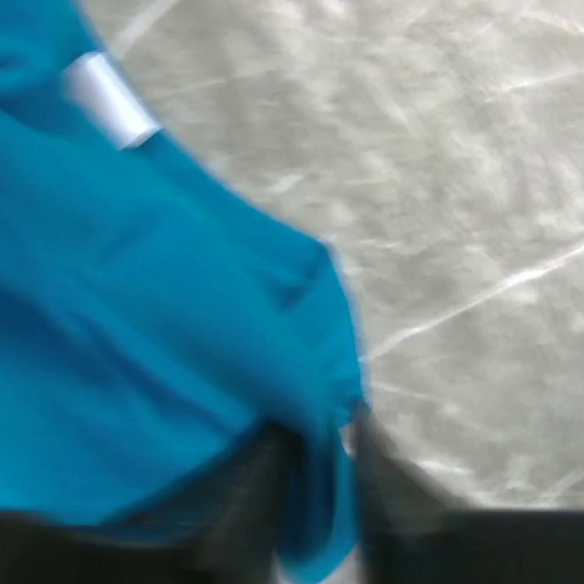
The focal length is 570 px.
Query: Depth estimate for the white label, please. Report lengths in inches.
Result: Roughly 6.5 in
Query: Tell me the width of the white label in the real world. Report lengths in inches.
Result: Roughly 0.6 in
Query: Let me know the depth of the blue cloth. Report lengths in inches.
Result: Roughly 6.4 in
